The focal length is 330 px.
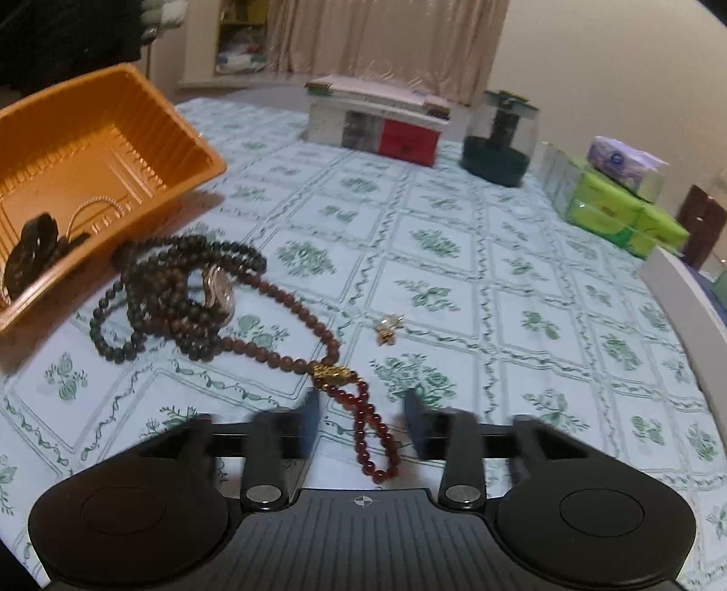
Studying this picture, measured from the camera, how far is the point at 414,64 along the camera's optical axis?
63.08 inches

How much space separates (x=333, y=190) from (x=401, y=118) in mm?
206

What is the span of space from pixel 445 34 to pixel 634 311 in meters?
1.959

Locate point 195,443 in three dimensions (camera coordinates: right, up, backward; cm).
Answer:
(-4.1, -3.2, -7.1)

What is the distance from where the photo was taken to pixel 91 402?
0.140 metres

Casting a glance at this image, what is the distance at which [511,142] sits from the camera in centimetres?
47.8

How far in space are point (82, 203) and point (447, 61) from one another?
2.006m

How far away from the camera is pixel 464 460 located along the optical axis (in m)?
0.068

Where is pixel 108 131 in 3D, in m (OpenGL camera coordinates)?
(-0.296, 0.212, -0.266)

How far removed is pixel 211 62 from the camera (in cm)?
134.7

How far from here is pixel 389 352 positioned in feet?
0.682

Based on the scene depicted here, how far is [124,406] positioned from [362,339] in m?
0.149

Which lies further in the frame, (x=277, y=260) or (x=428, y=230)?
(x=428, y=230)

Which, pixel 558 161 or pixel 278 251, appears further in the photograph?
pixel 558 161

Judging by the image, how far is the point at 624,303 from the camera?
30.2 centimetres

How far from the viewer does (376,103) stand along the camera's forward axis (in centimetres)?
45.5

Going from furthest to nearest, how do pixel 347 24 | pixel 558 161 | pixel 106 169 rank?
1. pixel 347 24
2. pixel 558 161
3. pixel 106 169
